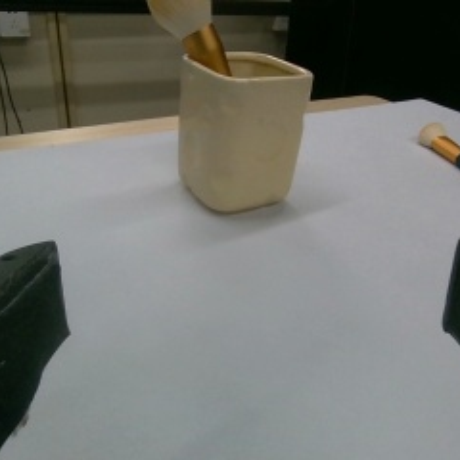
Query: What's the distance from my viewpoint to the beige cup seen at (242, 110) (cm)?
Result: ~28.4 cm
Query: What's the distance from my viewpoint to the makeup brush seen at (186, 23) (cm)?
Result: ~29.4 cm
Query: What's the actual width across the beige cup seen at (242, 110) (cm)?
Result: ~9.7 cm
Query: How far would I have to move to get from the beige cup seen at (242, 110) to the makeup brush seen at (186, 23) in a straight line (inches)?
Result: ~3.0 in
